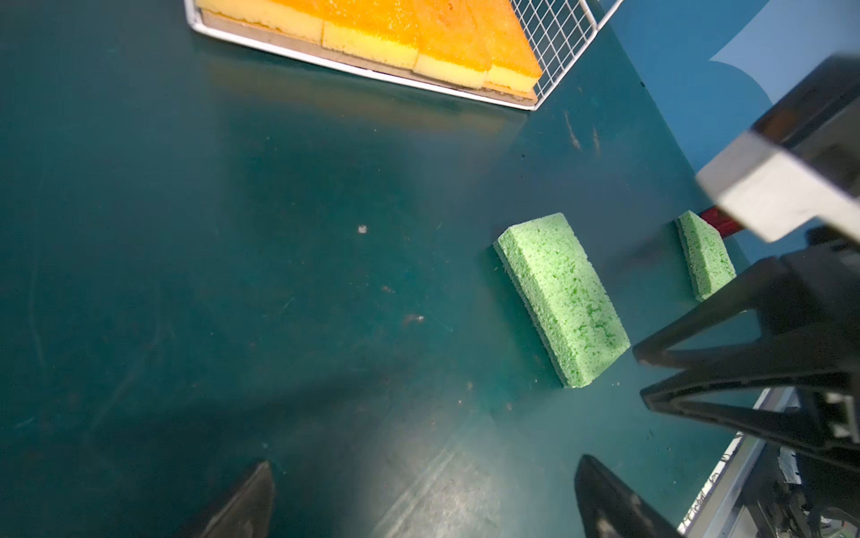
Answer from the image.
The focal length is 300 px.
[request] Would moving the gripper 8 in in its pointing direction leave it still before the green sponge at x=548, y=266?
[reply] No.
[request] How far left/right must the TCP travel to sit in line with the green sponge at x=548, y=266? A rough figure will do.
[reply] 9 cm to the right.
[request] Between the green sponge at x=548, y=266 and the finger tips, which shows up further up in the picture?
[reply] The green sponge at x=548, y=266.
